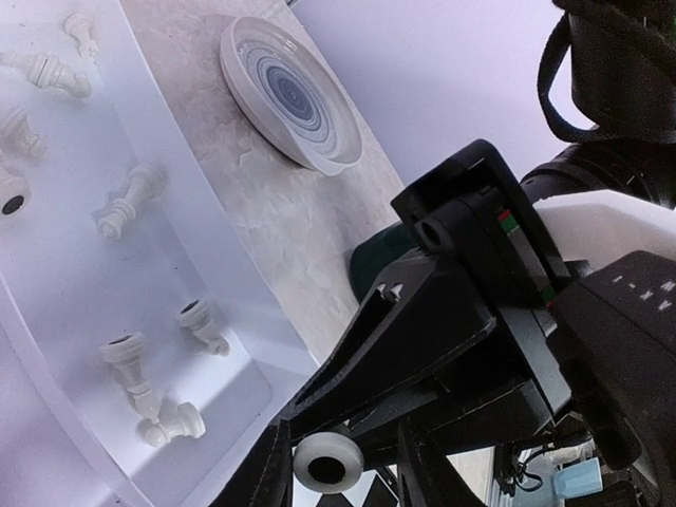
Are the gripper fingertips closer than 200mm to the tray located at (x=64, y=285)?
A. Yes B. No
A
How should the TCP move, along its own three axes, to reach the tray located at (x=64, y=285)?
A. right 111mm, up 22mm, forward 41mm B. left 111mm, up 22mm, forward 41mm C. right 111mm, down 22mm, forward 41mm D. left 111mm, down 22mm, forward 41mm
B
